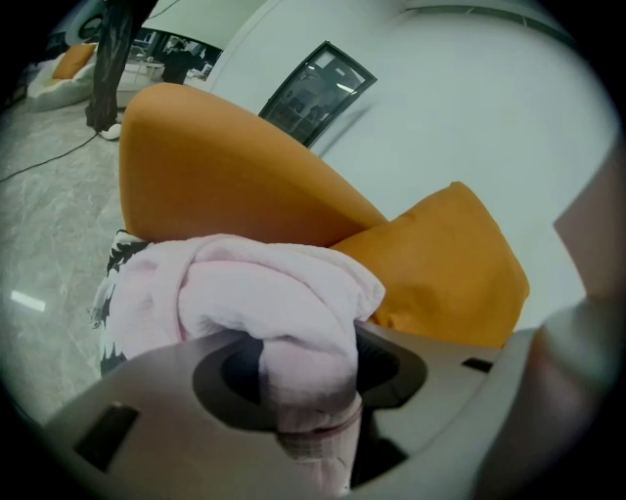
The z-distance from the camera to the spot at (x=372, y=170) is 640 mm.
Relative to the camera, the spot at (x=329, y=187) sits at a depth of 170 mm.
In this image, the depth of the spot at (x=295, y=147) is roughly 140 mm.
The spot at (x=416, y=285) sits 178 mm from the camera.
